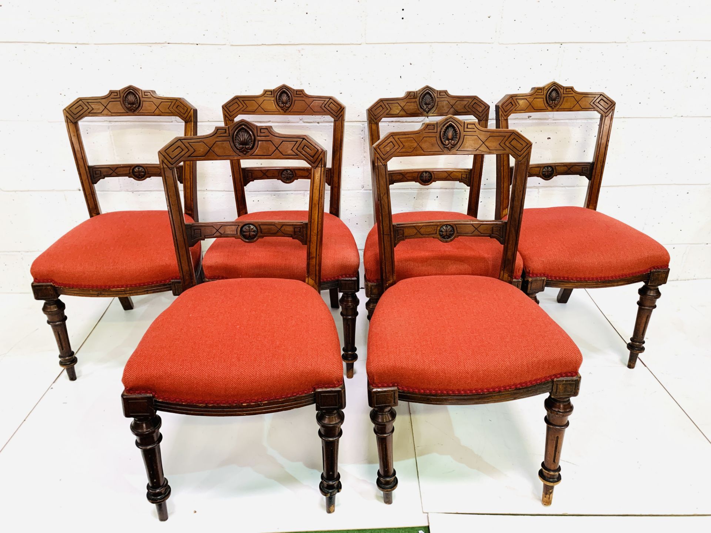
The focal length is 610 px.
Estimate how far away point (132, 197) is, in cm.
215.2
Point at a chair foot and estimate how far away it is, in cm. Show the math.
Pixel: (642, 321)
Edge pixels: (630, 367), (651, 285)
Span in the image = sqrt((651 - 630)**2 + (367 - 285)**2) = 85 px
True span ~ 25.3 cm
Depth = focal length * true span / span in the image = 610 * 25.3 / 85 = 181.6 cm
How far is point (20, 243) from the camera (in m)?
2.251
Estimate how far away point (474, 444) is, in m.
1.587
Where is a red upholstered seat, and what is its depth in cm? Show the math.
Pixel: (238, 345)
Edge pixels: (127, 364), (336, 332)
Span in the image = sqrt((336 - 127)**2 + (364 - 332)**2) = 211 px
True span ~ 44.6 cm
Depth = focal length * true span / span in the image = 610 * 44.6 / 211 = 128.9 cm
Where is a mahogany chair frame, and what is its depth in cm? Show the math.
Pixel: (252, 231)
Edge pixels: (167, 518), (249, 123)
Span in the image = sqrt((249 - 167)**2 + (518 - 123)**2) = 403 px
True span ~ 95.9 cm
Depth = focal length * true span / span in the image = 610 * 95.9 / 403 = 145.2 cm
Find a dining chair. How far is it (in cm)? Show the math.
Pixel: (238, 319)
Edge pixels: (167, 518), (258, 126)
Span in the image = sqrt((258 - 167)**2 + (518 - 126)**2) = 402 px
True span ~ 86.9 cm
Depth = focal length * true span / span in the image = 610 * 86.9 / 402 = 131.9 cm
